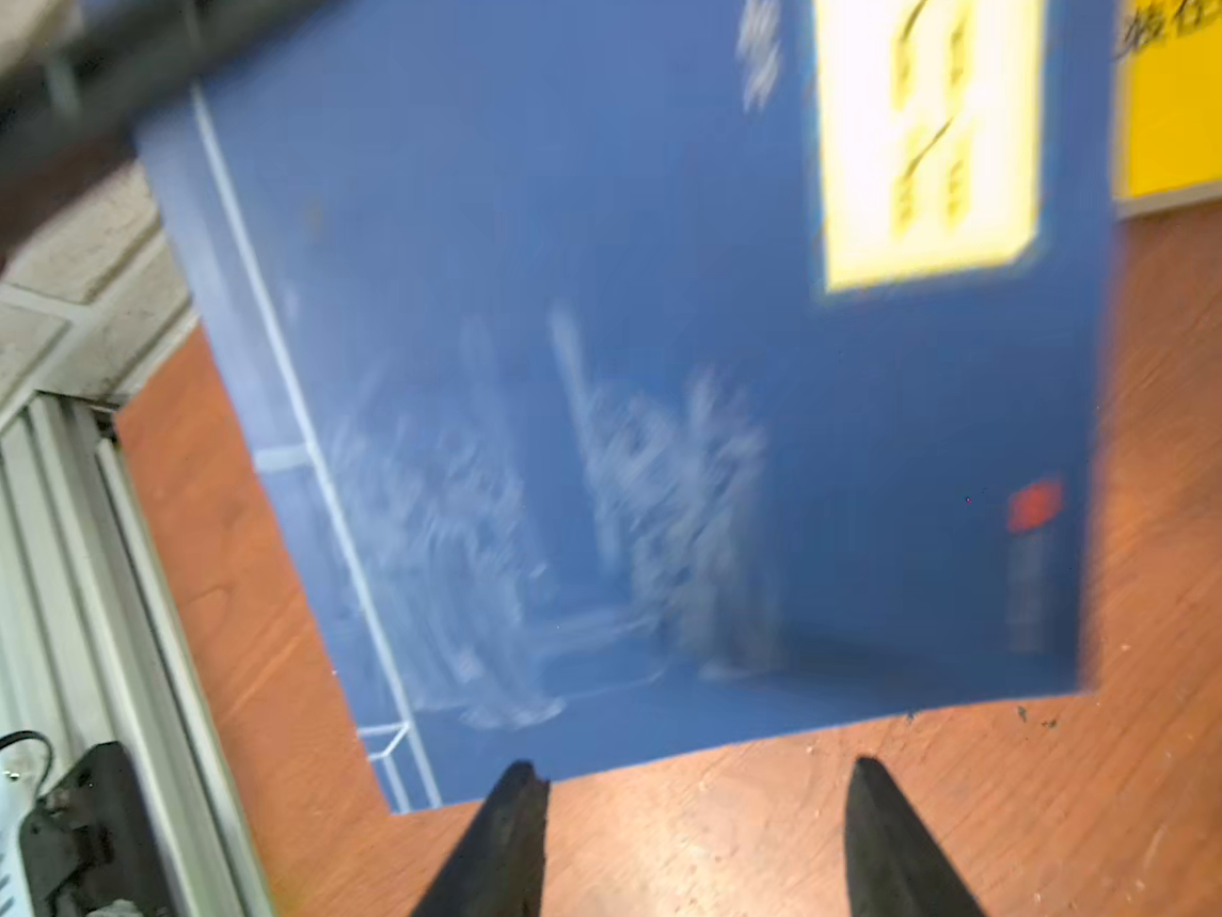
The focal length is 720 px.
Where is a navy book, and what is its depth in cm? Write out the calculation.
Location: (643, 222)
Edges: (192, 288), (1108, 288)
Size in pixels = 1108 − 192 = 916 px
True size ≈ 13.3 cm
Depth = focal length × true size / size in pixels = 720 × 13.3 / 916 = 10.5 cm
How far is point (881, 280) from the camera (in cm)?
10.3
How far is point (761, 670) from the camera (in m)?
0.132
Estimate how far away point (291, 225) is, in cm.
10.1
